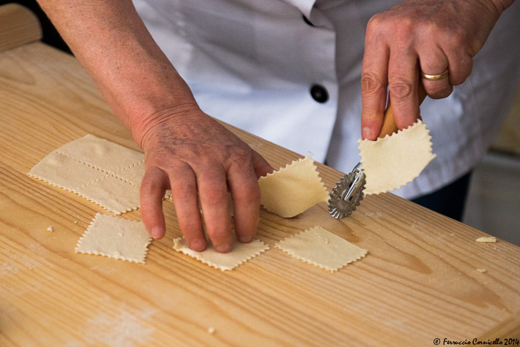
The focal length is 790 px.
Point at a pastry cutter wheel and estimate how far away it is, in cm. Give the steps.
Position in the image: (357, 178)
Edge pixels: (333, 216), (419, 82)
Size in the image = sqrt((419 - 333)^2 + (216 - 82)^2) = 159 px
True size: about 14.6 cm
Distance = focal length * true size / size in the image = 790 * 14.6 / 159 = 72.5 cm
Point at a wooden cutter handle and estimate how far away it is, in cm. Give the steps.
Position in the image: (390, 118)
Edge pixels: (379, 136), (423, 86)
Size in the image = sqrt((423 - 379)^2 + (136 - 86)^2) = 67 px
True size: about 6.1 cm
Distance = focal length * true size / size in the image = 790 * 6.1 / 67 = 71.9 cm
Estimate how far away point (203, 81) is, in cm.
95.0
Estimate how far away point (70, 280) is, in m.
0.644
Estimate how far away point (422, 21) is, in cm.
70.3
